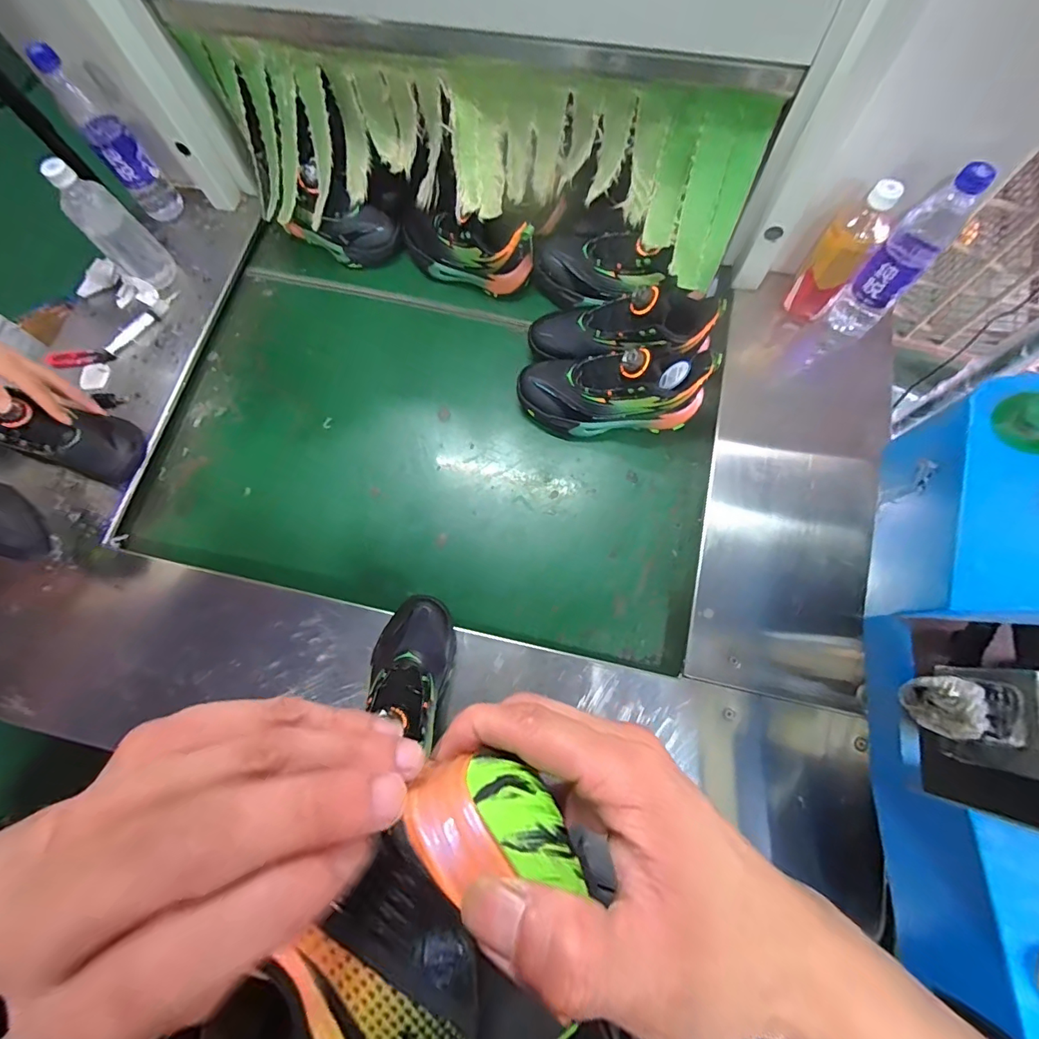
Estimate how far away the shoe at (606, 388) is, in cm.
66.2
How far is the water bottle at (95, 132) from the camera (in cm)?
70.5
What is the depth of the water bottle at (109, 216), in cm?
67.6
